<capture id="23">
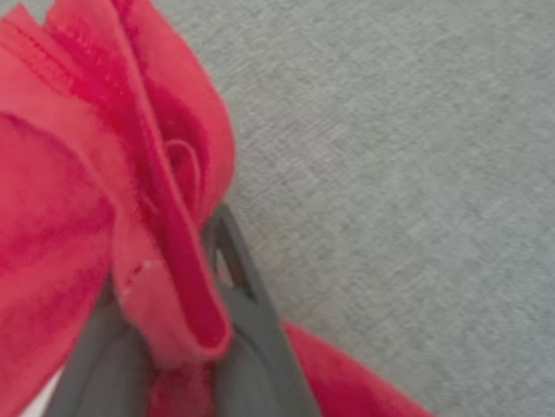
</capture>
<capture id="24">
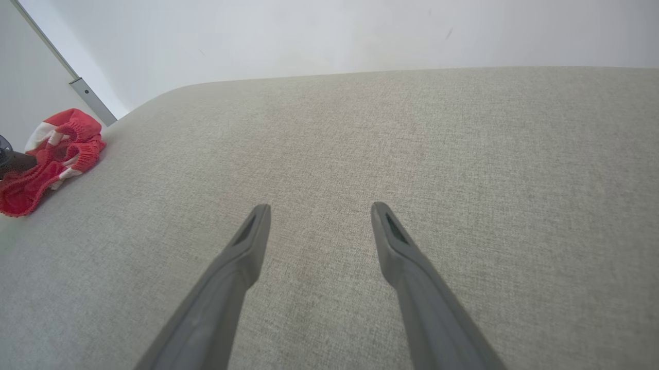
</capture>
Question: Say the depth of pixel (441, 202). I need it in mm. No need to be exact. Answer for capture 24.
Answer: 153 millimetres

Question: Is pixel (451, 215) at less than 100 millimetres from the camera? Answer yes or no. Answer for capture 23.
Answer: no

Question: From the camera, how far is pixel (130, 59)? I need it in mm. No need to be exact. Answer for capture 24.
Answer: 742 millimetres

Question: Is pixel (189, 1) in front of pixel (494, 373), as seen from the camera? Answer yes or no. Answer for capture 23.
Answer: no

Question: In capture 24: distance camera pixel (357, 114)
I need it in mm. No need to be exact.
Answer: 240 millimetres

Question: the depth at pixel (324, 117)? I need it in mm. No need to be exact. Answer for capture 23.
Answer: 166 millimetres

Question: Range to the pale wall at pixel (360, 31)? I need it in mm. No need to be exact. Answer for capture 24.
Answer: 453 millimetres

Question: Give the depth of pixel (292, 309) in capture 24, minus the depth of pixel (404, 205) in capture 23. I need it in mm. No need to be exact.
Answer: -23 millimetres

